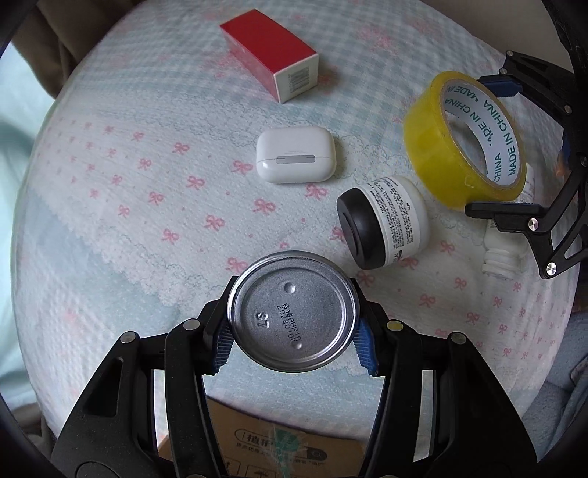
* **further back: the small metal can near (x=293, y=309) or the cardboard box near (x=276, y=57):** The cardboard box
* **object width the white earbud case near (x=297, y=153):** 5.4 cm
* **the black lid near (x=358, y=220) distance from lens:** 11.9 cm
